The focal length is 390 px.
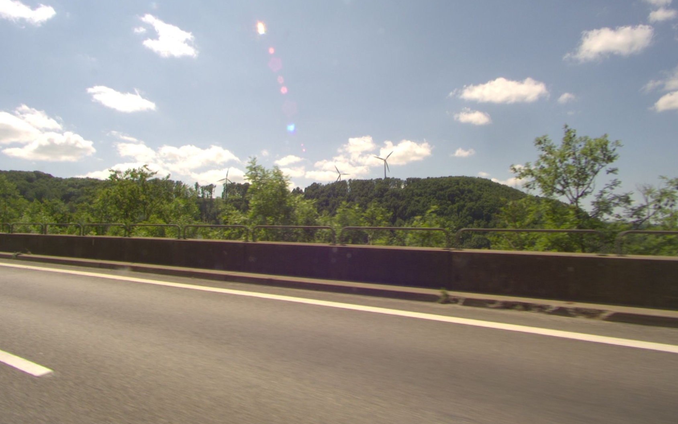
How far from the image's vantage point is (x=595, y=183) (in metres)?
19.4

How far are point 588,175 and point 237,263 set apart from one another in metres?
17.8

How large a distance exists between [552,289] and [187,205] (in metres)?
19.7

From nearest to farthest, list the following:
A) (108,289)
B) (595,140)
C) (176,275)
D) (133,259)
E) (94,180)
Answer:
(108,289)
(176,275)
(133,259)
(595,140)
(94,180)

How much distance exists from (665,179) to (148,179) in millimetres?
28639

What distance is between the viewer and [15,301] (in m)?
6.83

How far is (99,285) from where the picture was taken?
28.1 ft

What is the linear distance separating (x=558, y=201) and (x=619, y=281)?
1430 centimetres

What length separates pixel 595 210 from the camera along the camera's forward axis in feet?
62.8

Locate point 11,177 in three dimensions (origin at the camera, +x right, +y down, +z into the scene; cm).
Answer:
(-2165, -222, 2512)

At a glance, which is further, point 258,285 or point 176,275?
point 176,275

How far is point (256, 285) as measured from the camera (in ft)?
28.4

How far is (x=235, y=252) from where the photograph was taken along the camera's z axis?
32.5 feet

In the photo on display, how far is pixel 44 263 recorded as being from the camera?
12175 mm

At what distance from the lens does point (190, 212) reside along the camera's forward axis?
22.7 metres

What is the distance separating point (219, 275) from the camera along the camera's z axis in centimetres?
927

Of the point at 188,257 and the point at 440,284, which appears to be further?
the point at 188,257

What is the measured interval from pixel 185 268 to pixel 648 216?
59.6 feet

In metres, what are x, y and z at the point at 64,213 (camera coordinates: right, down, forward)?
(-25.53, 0.11, 35.44)

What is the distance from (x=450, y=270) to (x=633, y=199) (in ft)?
43.3

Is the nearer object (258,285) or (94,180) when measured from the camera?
(258,285)

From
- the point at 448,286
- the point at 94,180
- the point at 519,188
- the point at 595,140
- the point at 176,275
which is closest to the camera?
the point at 448,286

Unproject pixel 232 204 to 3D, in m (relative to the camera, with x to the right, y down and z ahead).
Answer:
(-6.12, -0.41, 22.37)
